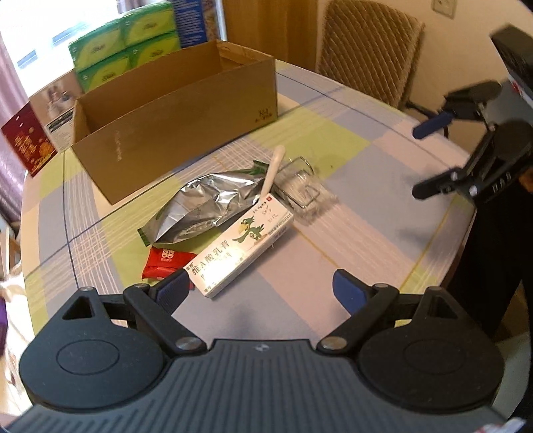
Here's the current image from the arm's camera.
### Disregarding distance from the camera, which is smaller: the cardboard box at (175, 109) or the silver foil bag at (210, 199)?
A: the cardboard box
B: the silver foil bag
B: the silver foil bag

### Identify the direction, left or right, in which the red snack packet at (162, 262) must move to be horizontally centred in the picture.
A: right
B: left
A: right

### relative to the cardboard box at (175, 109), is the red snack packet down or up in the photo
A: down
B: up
A: down

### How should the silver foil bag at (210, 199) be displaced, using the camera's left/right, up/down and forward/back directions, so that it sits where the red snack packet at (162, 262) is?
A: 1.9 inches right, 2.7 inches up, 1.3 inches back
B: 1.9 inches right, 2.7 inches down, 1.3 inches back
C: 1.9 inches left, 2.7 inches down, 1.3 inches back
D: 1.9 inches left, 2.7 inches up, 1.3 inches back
C: 1.9 inches left, 2.7 inches down, 1.3 inches back

